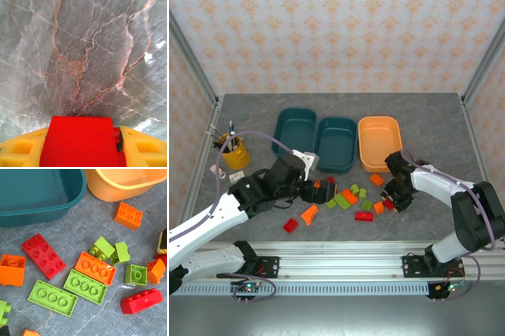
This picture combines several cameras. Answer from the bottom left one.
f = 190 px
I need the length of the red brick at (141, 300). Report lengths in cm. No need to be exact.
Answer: About 7 centimetres.
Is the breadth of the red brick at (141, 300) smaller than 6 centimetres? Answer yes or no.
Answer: yes
